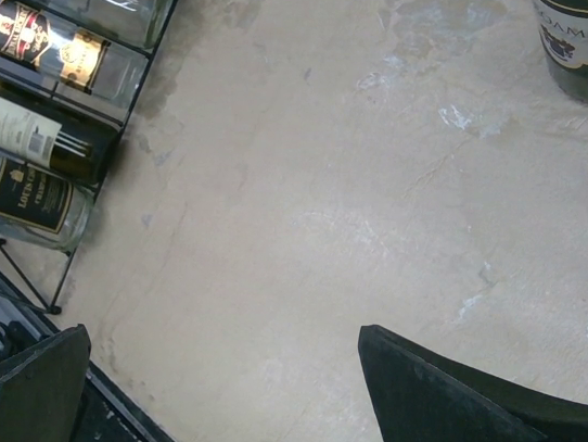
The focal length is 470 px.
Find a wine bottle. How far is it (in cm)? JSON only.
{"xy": [0, 24], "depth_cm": 49.3}
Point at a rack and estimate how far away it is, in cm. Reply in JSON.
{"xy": [48, 307], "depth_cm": 60.9}
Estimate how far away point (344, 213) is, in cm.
38.3
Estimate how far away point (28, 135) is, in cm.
50.9
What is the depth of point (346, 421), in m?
0.354
